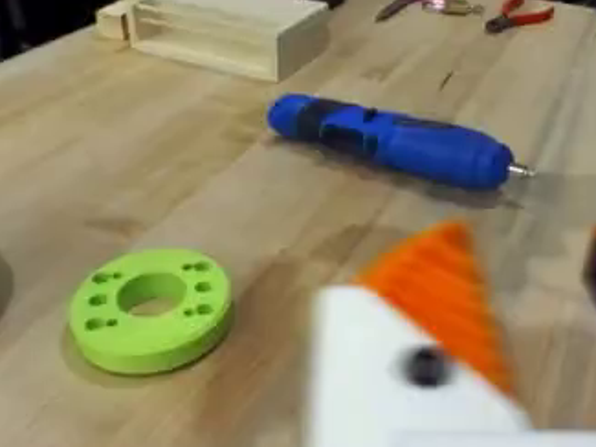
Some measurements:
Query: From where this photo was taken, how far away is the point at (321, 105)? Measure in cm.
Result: roughly 54.8 cm
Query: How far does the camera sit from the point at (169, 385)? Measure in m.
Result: roughly 0.363 m
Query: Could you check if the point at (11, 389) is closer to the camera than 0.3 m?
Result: no
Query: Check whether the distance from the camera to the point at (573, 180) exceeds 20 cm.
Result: yes
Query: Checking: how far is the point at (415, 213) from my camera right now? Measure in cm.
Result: roughly 48.5 cm
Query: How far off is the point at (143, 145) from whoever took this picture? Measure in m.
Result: roughly 0.569 m
